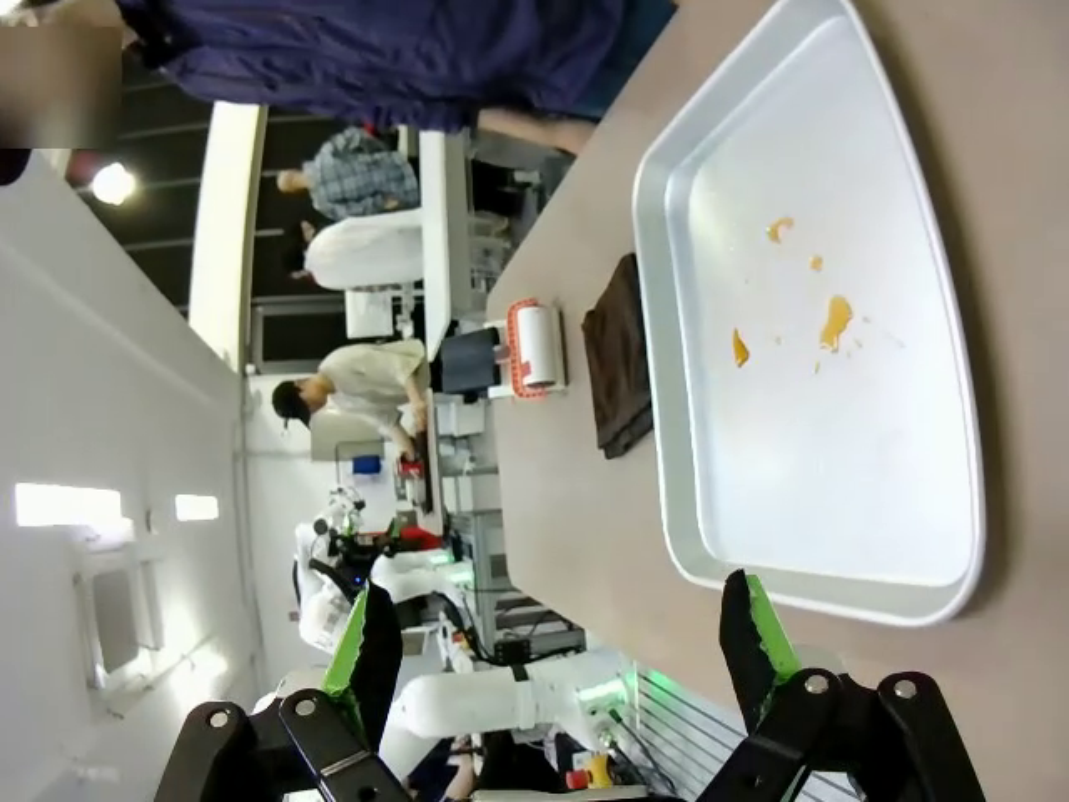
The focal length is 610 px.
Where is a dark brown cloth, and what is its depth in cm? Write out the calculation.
Position in the image: (613, 335)
Opposite edges: (608, 285), (626, 450)
Size in pixels = sqrt((626 - 608)^2 + (450 - 285)^2) = 166 px
Real size: about 17.6 cm
Distance = focal length * real size / size in pixels = 610 * 17.6 / 166 = 64.7 cm
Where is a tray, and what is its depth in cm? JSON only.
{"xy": [819, 466], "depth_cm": 34.3}
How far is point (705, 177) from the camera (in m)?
0.445
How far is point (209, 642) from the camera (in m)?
4.077
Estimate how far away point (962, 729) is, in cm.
22.0
